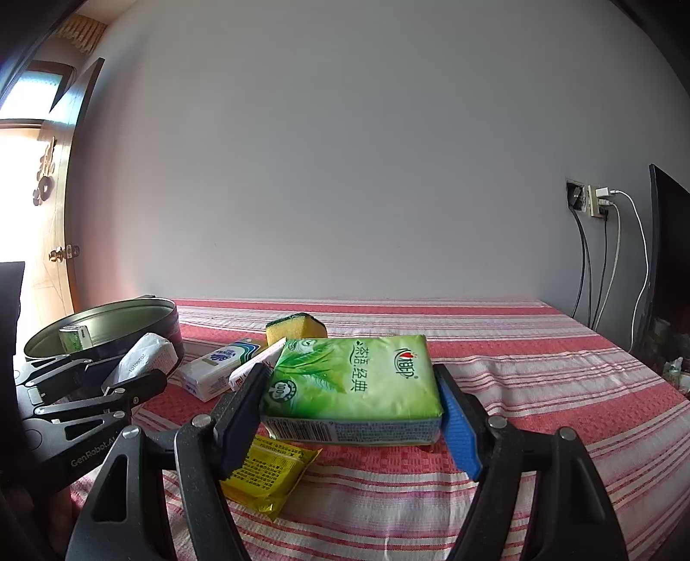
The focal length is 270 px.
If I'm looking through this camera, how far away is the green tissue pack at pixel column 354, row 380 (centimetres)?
Looks like 9.7 cm.
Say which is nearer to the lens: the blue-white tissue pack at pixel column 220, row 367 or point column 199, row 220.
It looks like the blue-white tissue pack at pixel column 220, row 367 is nearer.
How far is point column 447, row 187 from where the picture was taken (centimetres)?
Depth: 49.5 cm.
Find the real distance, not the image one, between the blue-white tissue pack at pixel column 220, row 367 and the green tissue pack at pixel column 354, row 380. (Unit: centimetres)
Roughly 18.3 cm.
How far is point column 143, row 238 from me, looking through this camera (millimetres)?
624 mm or so.
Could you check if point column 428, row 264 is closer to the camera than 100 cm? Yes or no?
Yes
